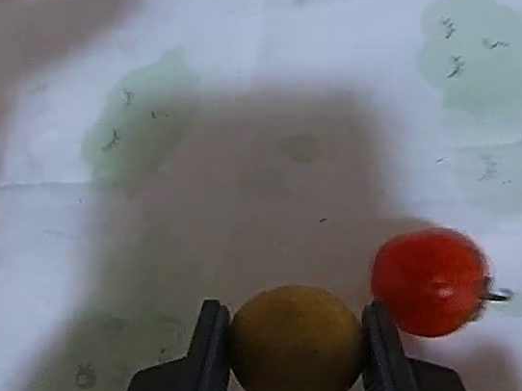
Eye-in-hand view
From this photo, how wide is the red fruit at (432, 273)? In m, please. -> About 0.026 m.
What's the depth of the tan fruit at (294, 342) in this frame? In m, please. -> About 0.109 m.
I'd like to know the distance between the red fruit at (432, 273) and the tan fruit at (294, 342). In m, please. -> About 0.035 m.
